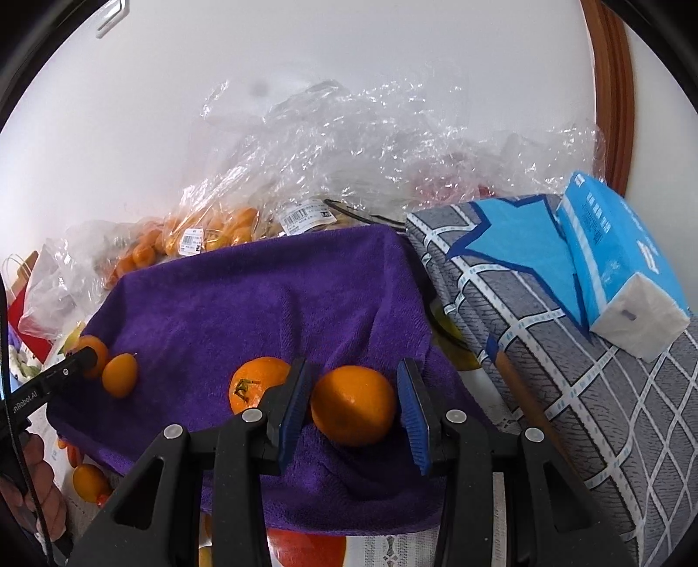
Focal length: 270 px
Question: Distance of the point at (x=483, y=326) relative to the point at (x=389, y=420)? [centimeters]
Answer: Looks like 7.3 centimeters.

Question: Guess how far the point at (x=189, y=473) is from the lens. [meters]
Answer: Around 0.053 meters.

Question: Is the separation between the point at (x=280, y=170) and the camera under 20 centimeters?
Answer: no

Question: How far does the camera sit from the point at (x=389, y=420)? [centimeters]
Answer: Its depth is about 10.9 centimeters.

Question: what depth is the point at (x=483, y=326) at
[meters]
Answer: 0.136 meters or so.

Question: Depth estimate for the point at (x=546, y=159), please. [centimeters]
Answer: I'd estimate 26.6 centimeters.

